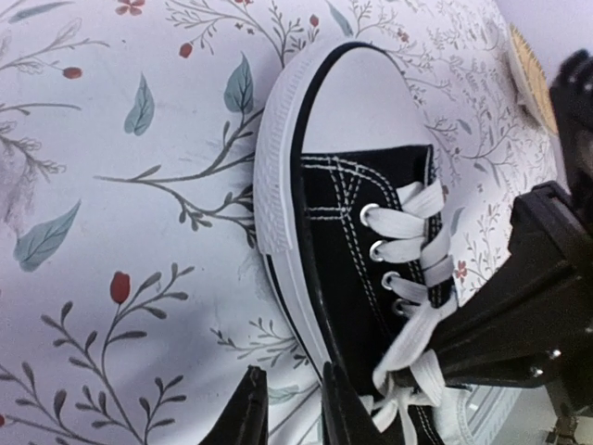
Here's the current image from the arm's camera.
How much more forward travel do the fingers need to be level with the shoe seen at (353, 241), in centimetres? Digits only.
3.8
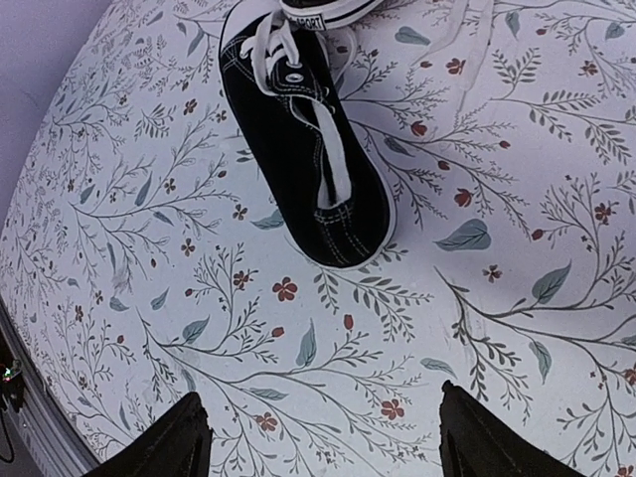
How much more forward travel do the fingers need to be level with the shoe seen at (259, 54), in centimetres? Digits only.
17.1
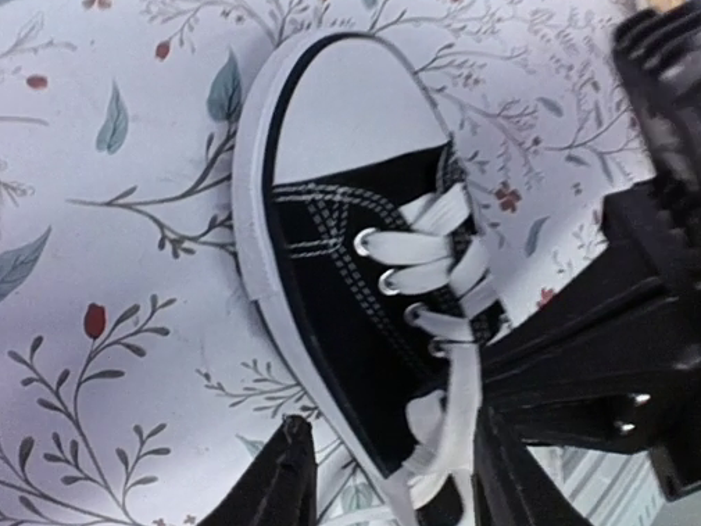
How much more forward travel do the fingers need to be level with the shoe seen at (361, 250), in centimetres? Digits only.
6.7
